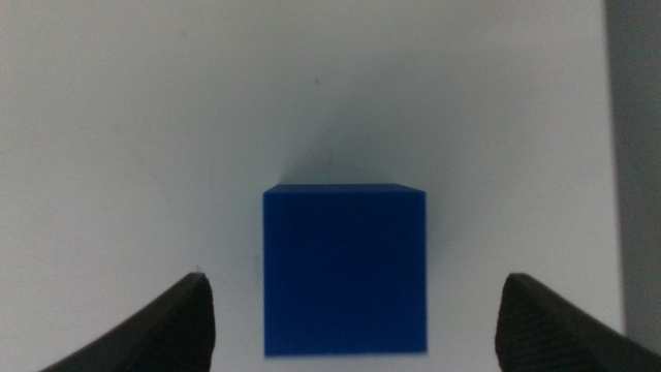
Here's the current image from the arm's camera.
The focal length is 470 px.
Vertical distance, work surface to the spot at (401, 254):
6 cm
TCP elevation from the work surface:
7 cm
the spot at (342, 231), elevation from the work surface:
6 cm
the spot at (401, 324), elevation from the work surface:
6 cm
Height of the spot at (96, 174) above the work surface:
0 cm
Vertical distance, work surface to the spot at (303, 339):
6 cm
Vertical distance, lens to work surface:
19 cm
